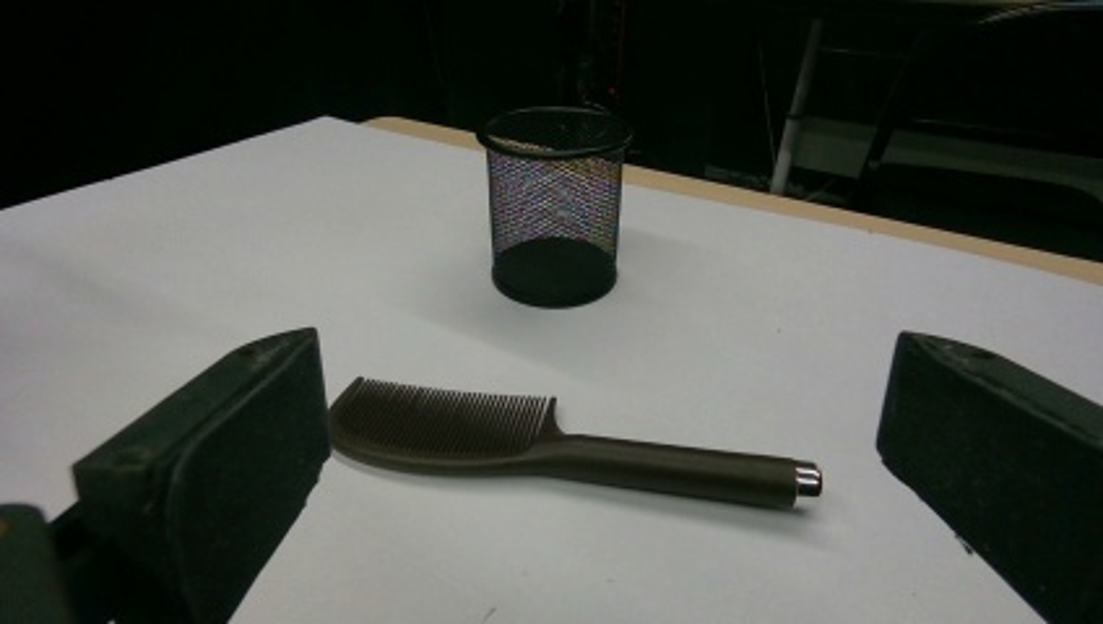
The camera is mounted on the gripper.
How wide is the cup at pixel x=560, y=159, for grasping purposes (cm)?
7.6 centimetres.
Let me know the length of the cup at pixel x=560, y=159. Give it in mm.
125 millimetres.
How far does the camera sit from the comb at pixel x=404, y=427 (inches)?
10.2 inches.
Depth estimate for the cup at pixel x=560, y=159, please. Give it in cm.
29.3 centimetres.
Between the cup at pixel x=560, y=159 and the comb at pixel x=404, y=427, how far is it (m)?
0.154 metres.
